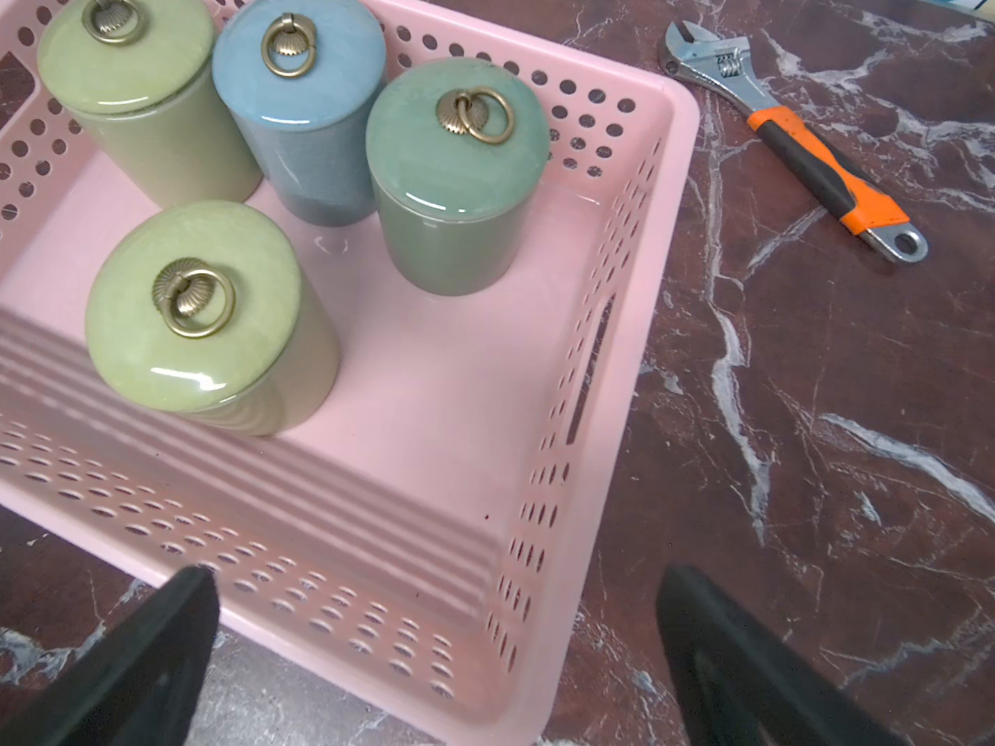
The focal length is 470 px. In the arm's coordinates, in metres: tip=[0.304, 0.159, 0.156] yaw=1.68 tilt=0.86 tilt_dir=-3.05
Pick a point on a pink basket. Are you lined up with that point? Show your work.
Pink basket: pixel (676, 128)
Spot straight below the gripper: (429, 557)
Error right in the picture ~ 0.105 m
Error up in the picture ~ 0.166 m
Picture right, in the arm's axes = (cos(yaw), sin(yaw)) = (cos(1.68), sin(1.68)) = (-0.109, 0.994)
Picture up, in the arm's axes = (-sin(yaw), cos(yaw)) = (-0.994, -0.109)
Move = error right * picture right + error up * picture up = 0.105 * (-0.109, 0.994) + 0.166 * (-0.994, -0.109) = (-0.176, 0.086) m
New position = tip + move = (0.304, 0.159) + (-0.176, 0.086) = (0.128, 0.245) m
Distance to move = sqrt((-0.176)**2 + 0.086**2) = 0.196 m
Lined up (within 0.02 m)? 0.196 >= 0.02, so no
